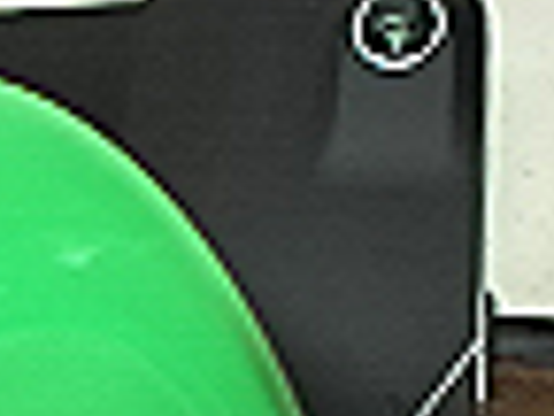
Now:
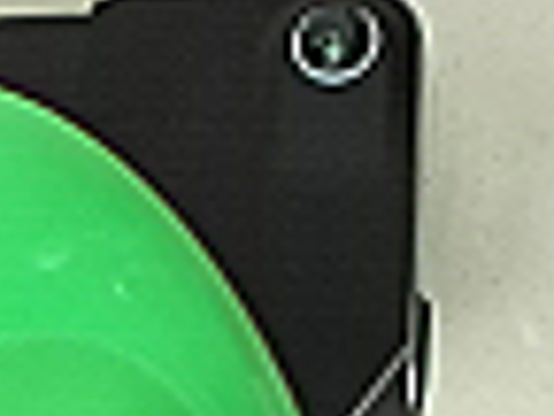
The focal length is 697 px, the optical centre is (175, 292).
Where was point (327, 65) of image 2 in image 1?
[388, 50]
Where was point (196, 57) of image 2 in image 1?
[249, 45]
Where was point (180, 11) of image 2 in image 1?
out of view
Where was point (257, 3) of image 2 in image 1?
out of view
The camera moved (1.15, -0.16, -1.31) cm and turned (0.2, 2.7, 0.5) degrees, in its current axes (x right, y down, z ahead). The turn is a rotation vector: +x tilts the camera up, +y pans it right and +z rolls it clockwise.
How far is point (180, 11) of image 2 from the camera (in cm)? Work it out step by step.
Same point in image 1: out of view, so can't triangulate
Depth by eye ≈ 47.0 cm
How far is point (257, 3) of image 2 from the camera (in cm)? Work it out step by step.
Same point in image 1: out of view, so can't triangulate
Depth by eye ≈ 45.8 cm
